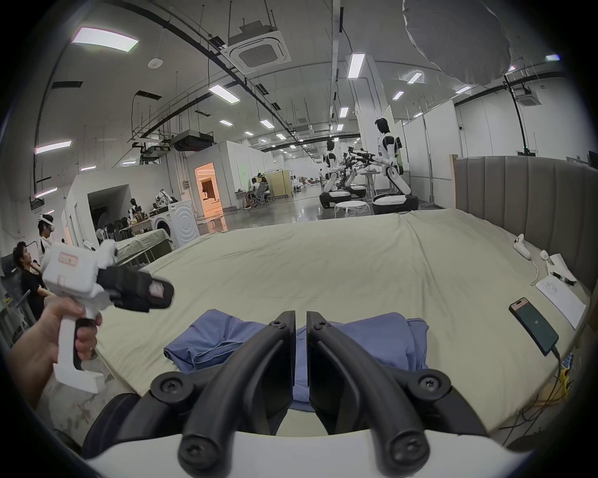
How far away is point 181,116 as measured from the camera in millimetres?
5535

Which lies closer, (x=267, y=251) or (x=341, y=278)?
(x=341, y=278)

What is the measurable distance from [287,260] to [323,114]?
9131 millimetres

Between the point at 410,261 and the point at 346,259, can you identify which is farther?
the point at 346,259

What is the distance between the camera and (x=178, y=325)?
1.128 feet

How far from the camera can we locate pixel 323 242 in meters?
0.743

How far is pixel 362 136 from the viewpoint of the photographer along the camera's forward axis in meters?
5.319

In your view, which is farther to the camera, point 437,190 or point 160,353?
point 437,190

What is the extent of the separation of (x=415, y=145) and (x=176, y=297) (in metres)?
4.413

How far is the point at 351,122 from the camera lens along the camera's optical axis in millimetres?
7021

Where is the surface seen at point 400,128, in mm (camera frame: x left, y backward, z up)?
(-2488, -3317, 2705)

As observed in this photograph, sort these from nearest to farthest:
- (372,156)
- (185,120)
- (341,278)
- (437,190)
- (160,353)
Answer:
(160,353) → (341,278) → (372,156) → (437,190) → (185,120)

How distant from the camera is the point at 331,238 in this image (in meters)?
0.772

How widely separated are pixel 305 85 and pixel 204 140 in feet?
15.712

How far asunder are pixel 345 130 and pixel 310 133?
1735 mm

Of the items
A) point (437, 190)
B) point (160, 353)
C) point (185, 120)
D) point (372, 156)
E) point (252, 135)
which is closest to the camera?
point (160, 353)

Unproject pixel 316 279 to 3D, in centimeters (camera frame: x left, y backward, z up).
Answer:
(-4.8, -47.8, -11.0)

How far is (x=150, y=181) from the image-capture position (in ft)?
17.904

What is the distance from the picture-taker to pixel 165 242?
1.793m

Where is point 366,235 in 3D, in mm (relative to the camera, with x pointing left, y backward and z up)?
(-293, -735, 16)

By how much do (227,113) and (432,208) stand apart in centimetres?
892.9

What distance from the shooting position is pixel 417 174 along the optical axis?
3.193 metres

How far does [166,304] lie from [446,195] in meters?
3.500
